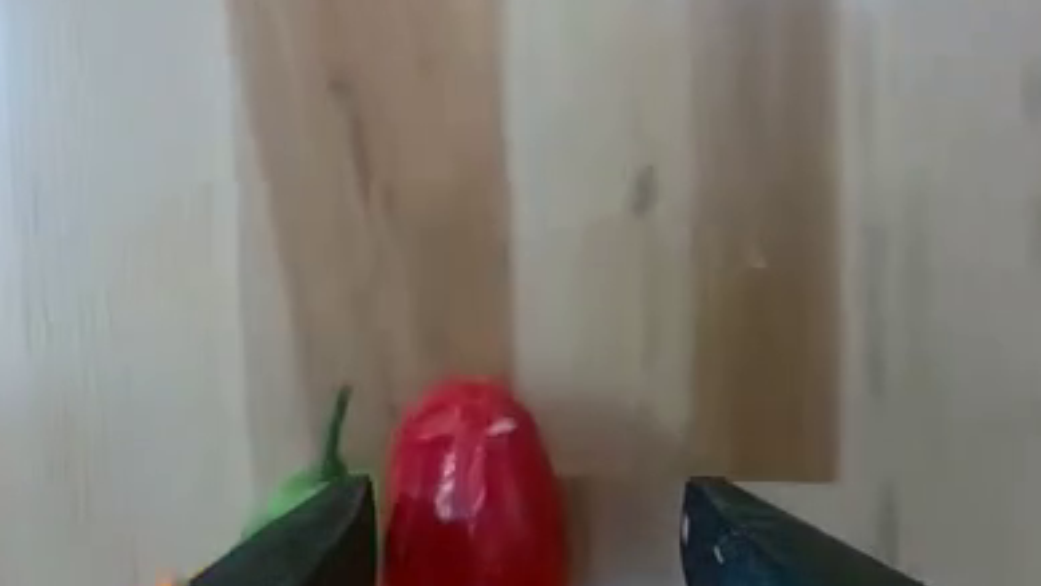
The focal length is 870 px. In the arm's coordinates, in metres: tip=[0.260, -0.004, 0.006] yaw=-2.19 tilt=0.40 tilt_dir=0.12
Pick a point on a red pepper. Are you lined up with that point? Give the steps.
Red pepper: at (475, 539)
Going straight down, the gripper lands at: (543, 518)
Gap right in the picture ≈ -0.008 m
Gap up in the picture ≈ -0.002 m
Picture right, in the arm's axes = (cos(yaw), sin(yaw)) = (cos(-2.19), sin(-2.19)) = (-0.580, -0.814)
Picture up, in the arm's axes = (-sin(yaw), cos(yaw)) = (0.814, -0.580)
Move = gap right * picture right + gap up * picture up = -0.008 * (-0.580, -0.814) + (-0.002) * (0.814, -0.580) = (0.003, 0.008) m
Target = tip + move = (0.260, -0.004) + (0.003, 0.008) = (0.263, 0.004) m
Distance to move = sqrt(0.003^2 + 0.008^2) = 0.009 m
Lined up (within 0.02 m)? 0.009 < 0.02, so yes
